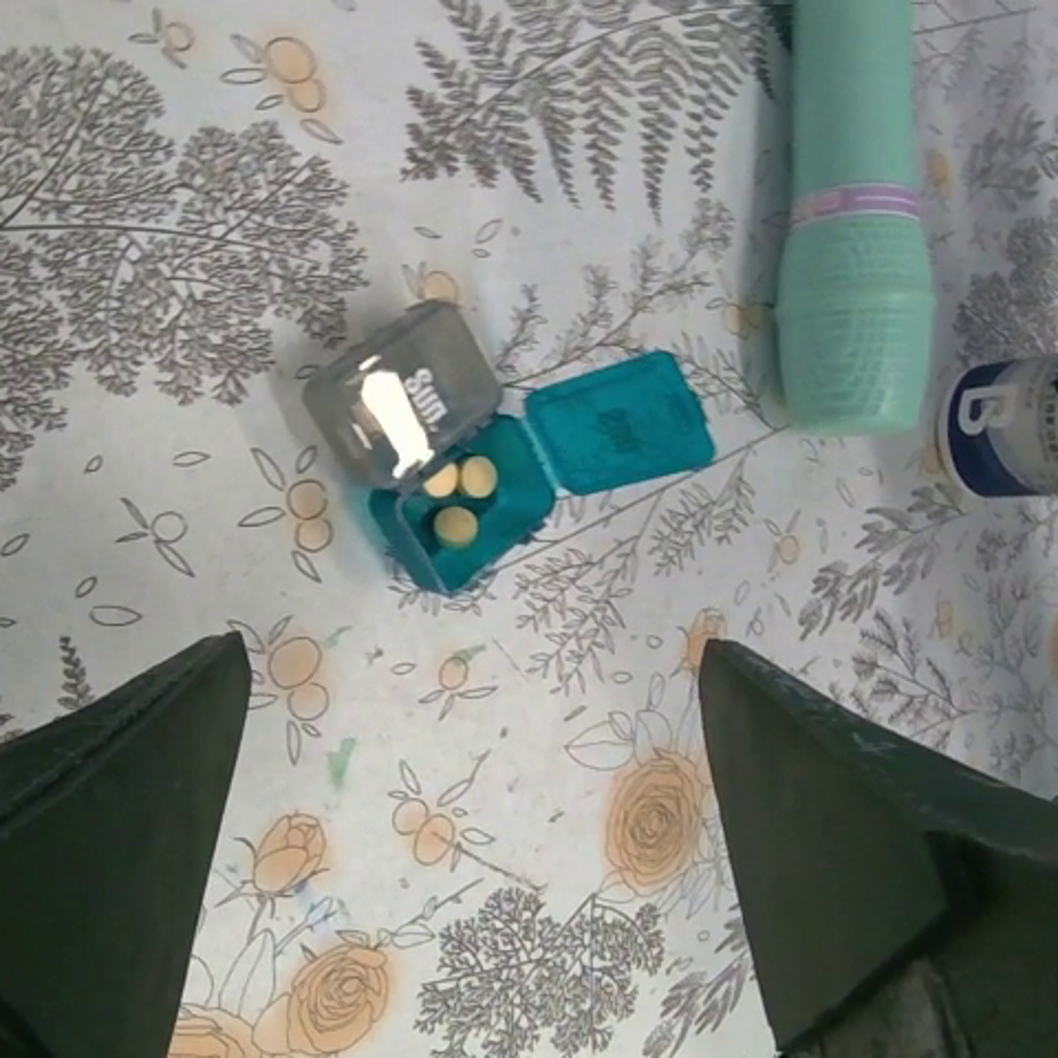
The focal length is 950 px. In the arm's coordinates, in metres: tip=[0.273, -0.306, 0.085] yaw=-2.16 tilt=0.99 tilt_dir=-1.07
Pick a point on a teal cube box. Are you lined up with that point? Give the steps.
Teal cube box: pixel (479, 541)
Spot straight below the gripper: (275, 613)
Offset right in the image ~ 0.047 m
Offset up in the image ~ 0.016 m
Image right, in the arm's axes = (cos(yaw), sin(yaw)) = (cos(-2.16), sin(-2.16)) = (-0.556, -0.831)
Image up, in the arm's axes = (-sin(yaw), cos(yaw)) = (0.831, -0.556)
Move = offset right * image right + offset up * image up = 0.047 * (-0.556, -0.831) + 0.016 * (0.831, -0.556) = (-0.013, -0.048) m
Goal = tip + move = (0.273, -0.306) + (-0.013, -0.048) = (0.260, -0.354) m
Length of the move = sqrt((-0.013)**2 + (-0.048)**2) = 0.050 m
Lined up (within 0.02 m)? 0.050 >= 0.02, so no
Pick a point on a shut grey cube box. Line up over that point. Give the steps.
Shut grey cube box: pixel (404, 395)
Spot straight below the gripper: (275, 613)
Offset right in the image ~ 0.019 m
Offset up in the image ~ 0.047 m
Image right, in the arm's axes = (cos(yaw), sin(yaw)) = (cos(-2.16), sin(-2.16)) = (-0.556, -0.831)
Image up, in the arm's axes = (-sin(yaw), cos(yaw)) = (0.831, -0.556)
Move = offset right * image right + offset up * image up = 0.019 * (-0.556, -0.831) + 0.047 * (0.831, -0.556) = (0.028, -0.042) m
Goal = tip + move = (0.273, -0.306) + (0.028, -0.042) = (0.301, -0.348) m
Length of the move = sqrt(0.028**2 + (-0.042)**2) = 0.050 m
Lined up to begin with (within 0.02 m)? 0.050 >= 0.02, so no
